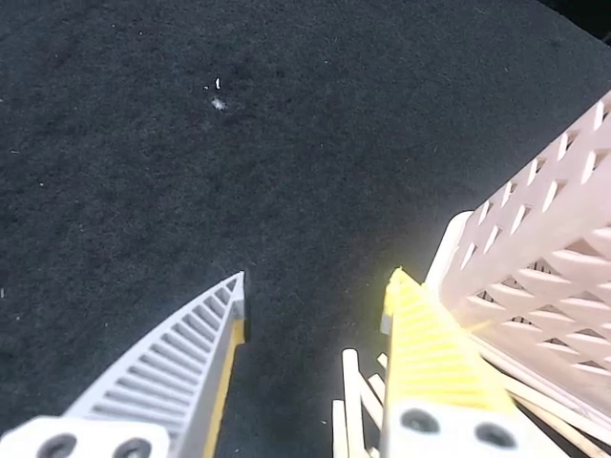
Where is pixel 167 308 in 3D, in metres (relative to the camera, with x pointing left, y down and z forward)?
(0.050, 0.034, 0.172)

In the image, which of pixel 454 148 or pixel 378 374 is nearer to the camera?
pixel 378 374

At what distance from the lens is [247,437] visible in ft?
0.517

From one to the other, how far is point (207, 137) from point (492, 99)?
185mm

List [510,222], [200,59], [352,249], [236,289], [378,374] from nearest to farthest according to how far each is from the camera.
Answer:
[236,289] < [510,222] < [378,374] < [352,249] < [200,59]

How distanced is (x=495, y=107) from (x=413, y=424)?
0.822 ft

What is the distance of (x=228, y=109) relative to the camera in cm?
22.5

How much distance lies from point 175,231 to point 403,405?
0.438 feet

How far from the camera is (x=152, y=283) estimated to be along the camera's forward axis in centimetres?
17.5

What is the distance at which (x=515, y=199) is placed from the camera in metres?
0.167

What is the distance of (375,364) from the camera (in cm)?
18.1

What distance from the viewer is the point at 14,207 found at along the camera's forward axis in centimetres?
17.6

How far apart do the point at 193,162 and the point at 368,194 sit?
88mm

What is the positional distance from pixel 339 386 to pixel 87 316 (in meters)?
0.101

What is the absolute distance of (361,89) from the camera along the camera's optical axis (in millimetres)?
255

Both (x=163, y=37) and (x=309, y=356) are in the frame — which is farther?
(x=163, y=37)

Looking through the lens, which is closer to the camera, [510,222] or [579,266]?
[579,266]

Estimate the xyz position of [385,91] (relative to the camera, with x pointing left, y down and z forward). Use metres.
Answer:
(-0.054, -0.079, 0.259)

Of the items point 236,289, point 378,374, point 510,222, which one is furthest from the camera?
point 378,374

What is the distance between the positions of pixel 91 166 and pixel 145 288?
2.45 inches

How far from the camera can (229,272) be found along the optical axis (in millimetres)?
185

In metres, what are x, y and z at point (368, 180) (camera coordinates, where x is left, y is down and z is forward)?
(-0.039, -0.022, 0.225)

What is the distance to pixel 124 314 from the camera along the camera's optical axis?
0.167 metres
